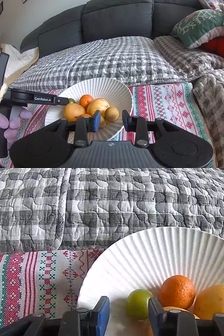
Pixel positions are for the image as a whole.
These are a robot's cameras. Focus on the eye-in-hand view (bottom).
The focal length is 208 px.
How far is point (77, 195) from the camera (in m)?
0.244
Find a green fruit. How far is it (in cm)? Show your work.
Pixel: (139, 304)
Opposite edges: (135, 319), (141, 288)
Size in pixels = √((141 - 135)² + (319 - 288)²) = 32 px
Real size ≈ 2.8 cm
Distance from the camera = focal length · real size / size in pixels = 208 · 2.8 / 32 = 18.2 cm
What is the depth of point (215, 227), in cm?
26.6
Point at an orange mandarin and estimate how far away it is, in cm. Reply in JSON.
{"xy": [177, 292], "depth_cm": 18.3}
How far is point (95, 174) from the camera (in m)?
0.267
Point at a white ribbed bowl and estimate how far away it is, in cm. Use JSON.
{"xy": [176, 253], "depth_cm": 22.7}
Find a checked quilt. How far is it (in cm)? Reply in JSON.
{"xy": [79, 180], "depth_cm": 25.6}
